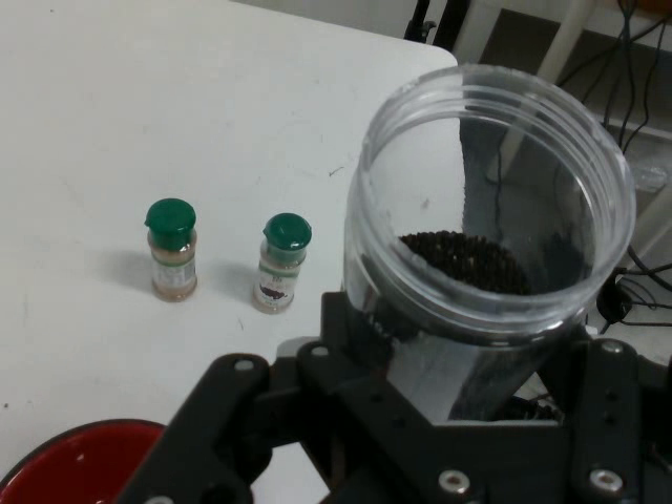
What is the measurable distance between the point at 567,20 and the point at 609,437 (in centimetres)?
116.6

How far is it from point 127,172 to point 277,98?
0.649ft

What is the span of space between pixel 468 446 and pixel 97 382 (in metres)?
0.448

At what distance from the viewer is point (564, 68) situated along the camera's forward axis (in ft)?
4.183

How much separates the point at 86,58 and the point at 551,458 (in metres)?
0.723

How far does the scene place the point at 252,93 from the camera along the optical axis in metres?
0.726

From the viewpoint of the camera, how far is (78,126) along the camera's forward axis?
0.651m

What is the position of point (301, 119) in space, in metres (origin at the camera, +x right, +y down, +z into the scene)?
(-0.039, -0.150, 0.716)

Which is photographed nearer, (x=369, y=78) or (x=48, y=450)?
(x=48, y=450)

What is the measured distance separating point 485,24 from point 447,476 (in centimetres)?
126.3

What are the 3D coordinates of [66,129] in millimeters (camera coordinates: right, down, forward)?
(-272, -123, 645)

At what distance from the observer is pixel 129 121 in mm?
668

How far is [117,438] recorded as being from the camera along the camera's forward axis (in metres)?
0.428

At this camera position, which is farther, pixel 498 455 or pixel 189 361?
pixel 189 361

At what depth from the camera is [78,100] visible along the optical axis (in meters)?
0.672

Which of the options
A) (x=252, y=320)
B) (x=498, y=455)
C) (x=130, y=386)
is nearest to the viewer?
(x=498, y=455)

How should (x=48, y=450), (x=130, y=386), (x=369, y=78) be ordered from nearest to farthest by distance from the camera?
1. (x=48, y=450)
2. (x=130, y=386)
3. (x=369, y=78)

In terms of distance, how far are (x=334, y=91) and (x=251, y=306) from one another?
12.25 inches

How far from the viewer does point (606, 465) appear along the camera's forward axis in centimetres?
10.0

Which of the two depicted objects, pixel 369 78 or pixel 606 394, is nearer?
pixel 606 394

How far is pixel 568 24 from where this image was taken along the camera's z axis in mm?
1130

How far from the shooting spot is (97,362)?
511mm

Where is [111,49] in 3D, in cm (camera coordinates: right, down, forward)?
(-25.5, -22.9, 72.6)
